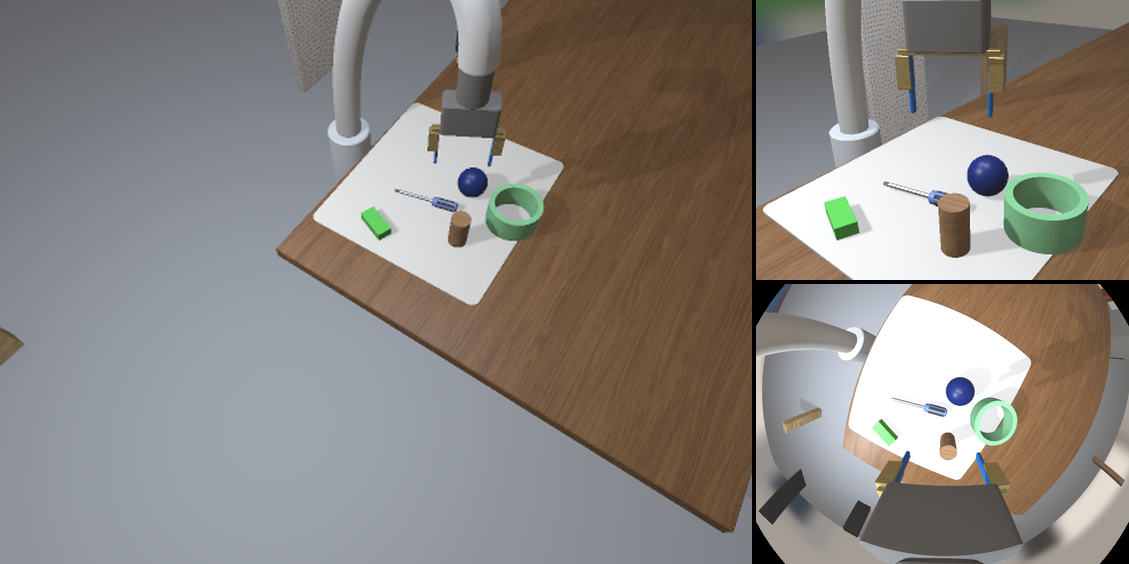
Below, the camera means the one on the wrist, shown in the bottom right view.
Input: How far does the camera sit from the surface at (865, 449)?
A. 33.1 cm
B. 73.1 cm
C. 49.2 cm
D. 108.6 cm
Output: A.
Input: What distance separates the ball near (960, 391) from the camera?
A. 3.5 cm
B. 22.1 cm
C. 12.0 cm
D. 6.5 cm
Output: B.
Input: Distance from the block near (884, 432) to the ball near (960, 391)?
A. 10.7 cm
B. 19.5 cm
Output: B.
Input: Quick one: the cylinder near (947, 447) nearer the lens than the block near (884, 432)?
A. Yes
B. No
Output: A.
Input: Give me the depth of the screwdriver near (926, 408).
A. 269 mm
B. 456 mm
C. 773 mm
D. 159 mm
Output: A.
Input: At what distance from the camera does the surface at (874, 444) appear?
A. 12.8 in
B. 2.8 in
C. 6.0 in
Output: A.
